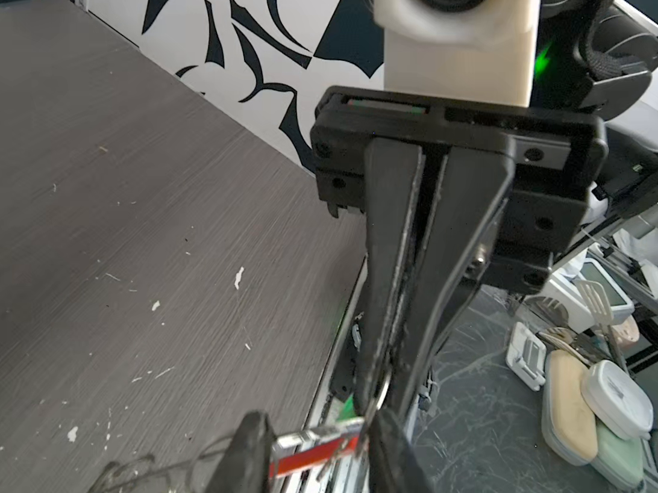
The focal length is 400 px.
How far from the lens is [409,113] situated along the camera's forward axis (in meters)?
0.143

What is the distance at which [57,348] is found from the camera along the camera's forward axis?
39.0 centimetres

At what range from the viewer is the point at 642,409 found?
64.9 cm

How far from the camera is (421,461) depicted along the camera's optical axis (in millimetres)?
512

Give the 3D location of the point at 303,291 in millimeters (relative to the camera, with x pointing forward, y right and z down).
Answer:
(581, -37, 57)

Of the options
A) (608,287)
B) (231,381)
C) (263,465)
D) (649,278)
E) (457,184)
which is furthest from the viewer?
(649,278)

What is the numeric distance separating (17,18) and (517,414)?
981 millimetres

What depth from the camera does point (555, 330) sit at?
0.766 meters

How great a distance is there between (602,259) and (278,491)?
101.7cm

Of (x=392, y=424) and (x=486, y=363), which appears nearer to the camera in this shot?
(x=392, y=424)

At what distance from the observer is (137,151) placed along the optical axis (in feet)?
1.893

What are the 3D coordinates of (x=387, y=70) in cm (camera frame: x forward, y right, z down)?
(14.1, 2.1, -6.0)

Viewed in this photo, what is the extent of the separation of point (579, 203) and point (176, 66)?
0.827m

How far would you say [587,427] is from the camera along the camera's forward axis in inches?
24.67

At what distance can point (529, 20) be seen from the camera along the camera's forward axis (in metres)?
0.087

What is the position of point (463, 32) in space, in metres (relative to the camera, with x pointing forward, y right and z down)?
(0.094, 0.032, -0.048)

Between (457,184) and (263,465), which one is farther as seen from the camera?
(457,184)

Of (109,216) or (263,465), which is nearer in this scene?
(263,465)

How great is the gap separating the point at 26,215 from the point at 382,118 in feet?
1.547

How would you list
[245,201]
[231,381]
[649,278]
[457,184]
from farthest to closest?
[649,278] → [245,201] → [231,381] → [457,184]

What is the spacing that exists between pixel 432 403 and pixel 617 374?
1.100 ft

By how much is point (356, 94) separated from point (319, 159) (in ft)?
0.091

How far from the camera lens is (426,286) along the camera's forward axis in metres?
0.119
